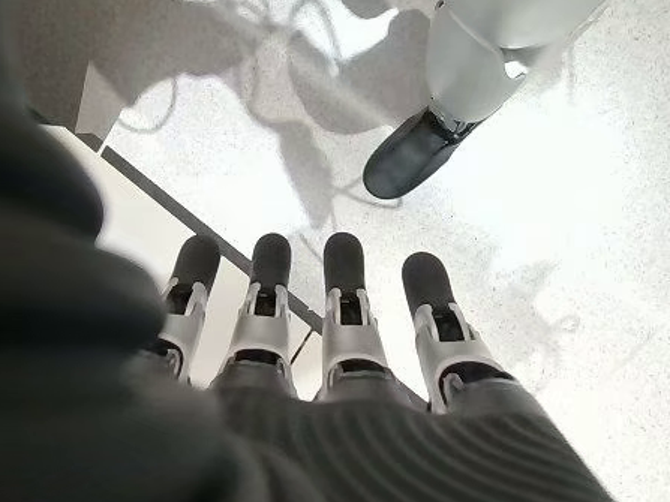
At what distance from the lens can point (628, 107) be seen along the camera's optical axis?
495 millimetres

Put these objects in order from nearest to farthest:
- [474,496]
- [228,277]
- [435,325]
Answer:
1. [474,496]
2. [435,325]
3. [228,277]

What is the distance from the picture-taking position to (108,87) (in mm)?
582

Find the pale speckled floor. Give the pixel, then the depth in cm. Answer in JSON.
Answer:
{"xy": [640, 189], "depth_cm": 50.8}

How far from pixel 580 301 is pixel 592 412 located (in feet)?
0.424

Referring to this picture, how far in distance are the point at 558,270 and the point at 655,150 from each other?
5.83 inches

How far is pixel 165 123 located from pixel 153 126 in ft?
0.064

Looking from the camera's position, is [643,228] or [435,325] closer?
[435,325]

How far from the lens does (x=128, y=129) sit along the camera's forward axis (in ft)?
1.923

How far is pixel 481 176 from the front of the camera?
1.735 ft

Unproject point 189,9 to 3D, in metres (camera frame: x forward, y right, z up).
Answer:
(0.546, -0.183, 0.305)

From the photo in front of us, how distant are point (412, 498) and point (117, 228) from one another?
0.438 m

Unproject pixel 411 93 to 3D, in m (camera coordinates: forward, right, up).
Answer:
(0.522, 0.083, 0.177)

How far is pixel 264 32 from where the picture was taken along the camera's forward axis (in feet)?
1.758

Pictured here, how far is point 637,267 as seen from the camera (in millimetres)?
520

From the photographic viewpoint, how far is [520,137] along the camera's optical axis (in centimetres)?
51.5

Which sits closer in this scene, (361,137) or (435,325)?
(435,325)

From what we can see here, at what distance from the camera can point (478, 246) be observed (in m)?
0.542
